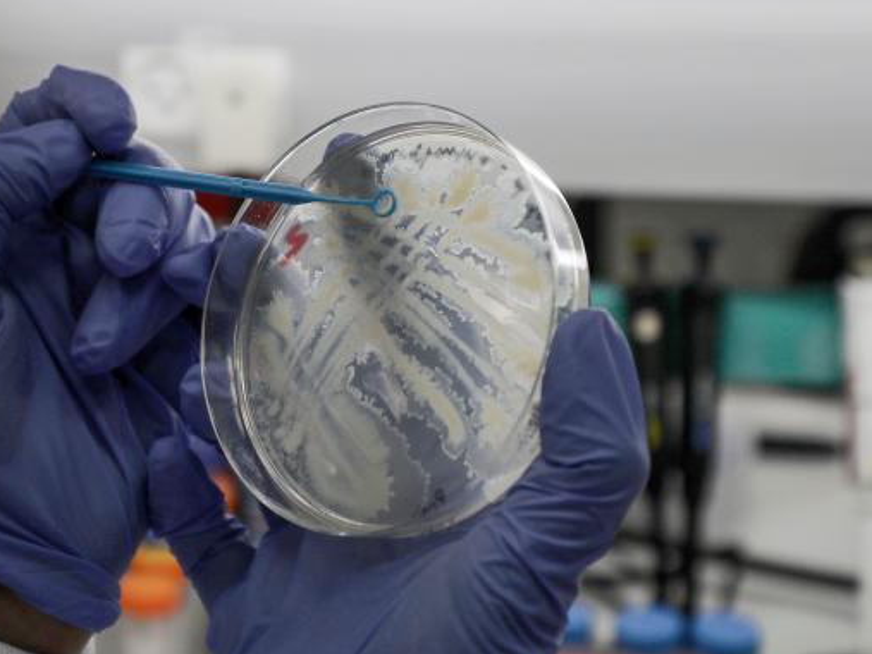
The front-to-back separation from the purple nitrile glove @ (33,351) back to the spot at pixel (503,18) is 20.4 cm.
From the lens, the blue inoculation loop is about 49.7 cm away.
The depth at the petri dish is 48.6 cm.
Relative to the camera, the spot at pixel (499,434) sits at a depth of 48.0 cm.
